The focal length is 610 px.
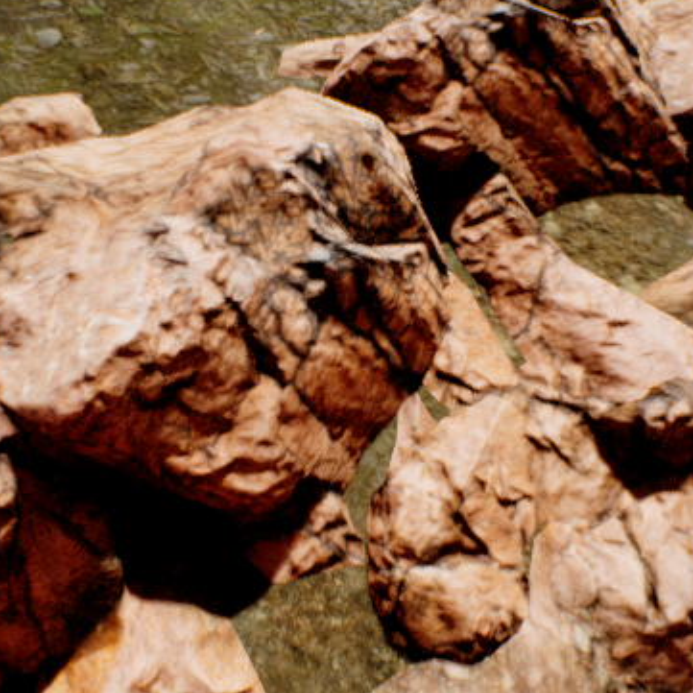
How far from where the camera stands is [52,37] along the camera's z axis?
94.2 feet

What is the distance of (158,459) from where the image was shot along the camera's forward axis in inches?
657

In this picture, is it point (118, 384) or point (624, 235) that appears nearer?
point (118, 384)

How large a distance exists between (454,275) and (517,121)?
7579mm

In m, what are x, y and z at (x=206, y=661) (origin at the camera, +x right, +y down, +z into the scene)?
(-3.73, 8.30, 16.89)

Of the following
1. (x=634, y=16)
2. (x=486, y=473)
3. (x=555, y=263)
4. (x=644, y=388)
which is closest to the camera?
(x=486, y=473)

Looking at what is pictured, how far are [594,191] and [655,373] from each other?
10456 millimetres

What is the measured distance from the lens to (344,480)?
792 inches

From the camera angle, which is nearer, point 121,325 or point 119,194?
point 121,325

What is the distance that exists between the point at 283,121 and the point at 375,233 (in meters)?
5.09

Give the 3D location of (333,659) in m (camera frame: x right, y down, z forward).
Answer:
(-0.39, 8.73, 17.88)

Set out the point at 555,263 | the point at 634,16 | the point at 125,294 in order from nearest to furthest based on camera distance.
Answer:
the point at 125,294 < the point at 555,263 < the point at 634,16

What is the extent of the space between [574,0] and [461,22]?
5867mm

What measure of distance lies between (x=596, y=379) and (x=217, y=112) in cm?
1979

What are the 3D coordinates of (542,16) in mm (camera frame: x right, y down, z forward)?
(8495, -14406, 25833)

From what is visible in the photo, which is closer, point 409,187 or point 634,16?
point 409,187

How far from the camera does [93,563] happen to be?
16491mm

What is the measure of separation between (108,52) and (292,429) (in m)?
22.1

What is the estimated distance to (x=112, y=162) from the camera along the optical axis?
23.5 meters

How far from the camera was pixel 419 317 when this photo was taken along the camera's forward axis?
71.0 ft

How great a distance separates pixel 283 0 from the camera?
3286 centimetres

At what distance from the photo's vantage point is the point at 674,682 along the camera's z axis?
18.0 metres

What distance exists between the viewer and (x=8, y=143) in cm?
2332
